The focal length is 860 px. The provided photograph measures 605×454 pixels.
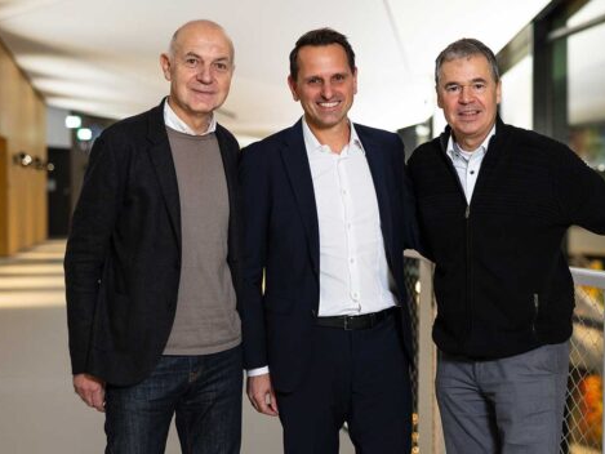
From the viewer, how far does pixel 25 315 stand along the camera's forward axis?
26.1ft

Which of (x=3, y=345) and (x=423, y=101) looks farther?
(x=423, y=101)

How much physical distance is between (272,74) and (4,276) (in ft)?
17.6

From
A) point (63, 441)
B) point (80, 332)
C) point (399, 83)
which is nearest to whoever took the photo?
point (80, 332)

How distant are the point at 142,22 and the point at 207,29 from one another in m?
9.89

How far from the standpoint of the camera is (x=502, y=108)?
10.0 metres

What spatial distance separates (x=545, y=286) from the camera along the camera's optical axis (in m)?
1.84

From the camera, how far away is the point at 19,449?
3834 mm

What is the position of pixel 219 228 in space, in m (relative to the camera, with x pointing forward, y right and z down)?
(1.94, -0.19, 0.00)

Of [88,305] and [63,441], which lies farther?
[63,441]

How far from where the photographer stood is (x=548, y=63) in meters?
9.27

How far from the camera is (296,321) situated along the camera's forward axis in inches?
77.4

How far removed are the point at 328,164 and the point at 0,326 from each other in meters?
5.91

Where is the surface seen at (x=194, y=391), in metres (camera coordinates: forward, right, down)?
(1.98, -0.25, 0.38)

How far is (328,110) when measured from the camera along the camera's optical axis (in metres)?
1.97

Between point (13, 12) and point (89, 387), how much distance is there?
11389 mm

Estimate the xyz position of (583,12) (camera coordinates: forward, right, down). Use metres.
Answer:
(8.45, 2.81, -2.15)

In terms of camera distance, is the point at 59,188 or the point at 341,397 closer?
the point at 341,397

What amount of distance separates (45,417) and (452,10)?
5.26 m

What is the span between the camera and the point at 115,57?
14347 mm

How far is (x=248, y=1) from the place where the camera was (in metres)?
9.43

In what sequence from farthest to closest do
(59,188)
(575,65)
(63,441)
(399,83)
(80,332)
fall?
(59,188) > (399,83) > (575,65) > (63,441) > (80,332)

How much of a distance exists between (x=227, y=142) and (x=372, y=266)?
447mm
